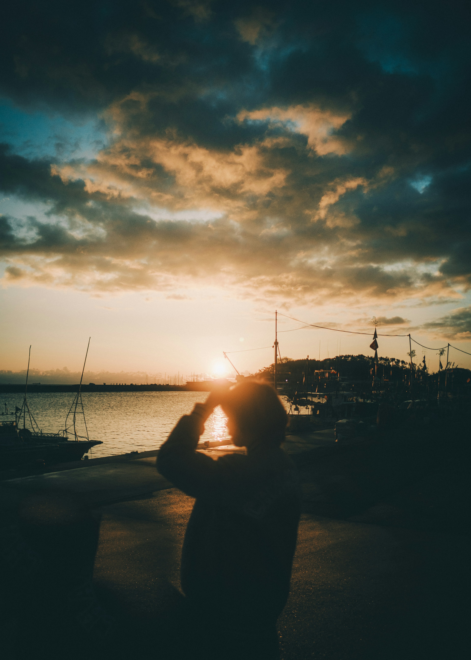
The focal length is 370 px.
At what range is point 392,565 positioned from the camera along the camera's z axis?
15.1 feet

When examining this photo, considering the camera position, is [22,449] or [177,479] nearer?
[177,479]

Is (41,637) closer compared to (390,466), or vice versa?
(41,637)

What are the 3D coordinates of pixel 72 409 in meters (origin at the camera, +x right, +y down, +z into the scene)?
(-25.32, 12.34, 58.03)

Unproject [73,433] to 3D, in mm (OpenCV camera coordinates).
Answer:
(-17835, 11384, 41219)

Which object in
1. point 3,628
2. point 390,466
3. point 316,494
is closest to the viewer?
point 3,628

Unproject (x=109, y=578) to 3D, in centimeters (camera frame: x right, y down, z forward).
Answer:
(-136, 268, 405)

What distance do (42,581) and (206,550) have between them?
0.92m

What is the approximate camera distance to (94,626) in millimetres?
1895

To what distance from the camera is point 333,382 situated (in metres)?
66.2

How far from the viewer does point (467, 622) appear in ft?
11.1

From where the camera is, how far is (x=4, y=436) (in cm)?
2059

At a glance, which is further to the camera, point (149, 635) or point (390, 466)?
point (390, 466)

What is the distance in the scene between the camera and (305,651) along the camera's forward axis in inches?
118

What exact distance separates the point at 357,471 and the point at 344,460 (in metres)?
1.94

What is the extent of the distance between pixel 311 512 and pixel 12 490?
6232 mm

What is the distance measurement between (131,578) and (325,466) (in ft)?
28.6

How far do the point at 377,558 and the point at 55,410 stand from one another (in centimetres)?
7919

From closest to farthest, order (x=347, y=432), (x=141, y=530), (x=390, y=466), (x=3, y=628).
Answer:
(x=3, y=628)
(x=141, y=530)
(x=390, y=466)
(x=347, y=432)

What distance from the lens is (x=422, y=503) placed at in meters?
7.46

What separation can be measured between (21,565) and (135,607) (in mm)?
637

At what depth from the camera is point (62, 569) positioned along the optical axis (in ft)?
6.34

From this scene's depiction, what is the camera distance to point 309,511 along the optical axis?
23.1 feet
